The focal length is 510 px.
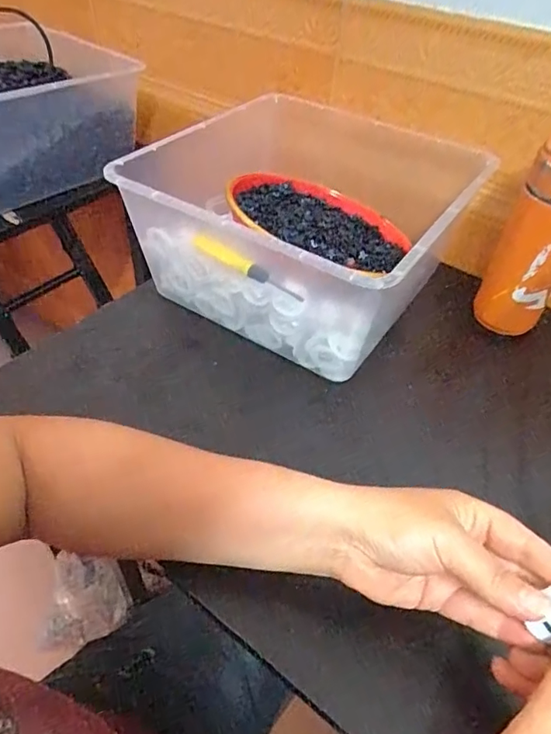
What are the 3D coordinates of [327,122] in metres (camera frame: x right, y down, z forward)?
(0.070, -0.332, 0.694)

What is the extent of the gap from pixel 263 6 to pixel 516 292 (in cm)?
56.5

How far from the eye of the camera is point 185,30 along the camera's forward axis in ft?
2.457

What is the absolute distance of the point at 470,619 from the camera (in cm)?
30.4

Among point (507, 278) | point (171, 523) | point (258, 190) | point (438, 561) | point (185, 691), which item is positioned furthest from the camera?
point (258, 190)

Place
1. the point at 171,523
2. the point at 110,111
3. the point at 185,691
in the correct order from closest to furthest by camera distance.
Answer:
the point at 171,523
the point at 185,691
the point at 110,111

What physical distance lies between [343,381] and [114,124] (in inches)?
20.30

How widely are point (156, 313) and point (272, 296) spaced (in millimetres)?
151

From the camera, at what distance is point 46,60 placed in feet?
2.900

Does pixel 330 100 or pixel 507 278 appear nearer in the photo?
pixel 507 278

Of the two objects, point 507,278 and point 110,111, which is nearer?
point 507,278

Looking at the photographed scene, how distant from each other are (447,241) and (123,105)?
48.7 centimetres

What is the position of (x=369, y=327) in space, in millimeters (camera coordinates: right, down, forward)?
(83, -35, 450)

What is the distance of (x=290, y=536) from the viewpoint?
1.015ft

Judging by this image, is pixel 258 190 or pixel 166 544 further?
pixel 258 190

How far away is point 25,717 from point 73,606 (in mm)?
764

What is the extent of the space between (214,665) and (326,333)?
0.327 m

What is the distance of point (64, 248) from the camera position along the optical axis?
0.929m

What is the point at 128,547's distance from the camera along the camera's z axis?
1.051 ft

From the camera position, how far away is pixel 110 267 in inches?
39.58

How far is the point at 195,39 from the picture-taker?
763 millimetres

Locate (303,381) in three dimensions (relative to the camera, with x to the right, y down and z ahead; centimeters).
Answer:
(2.7, 1.4, 49.2)

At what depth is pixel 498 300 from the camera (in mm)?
533
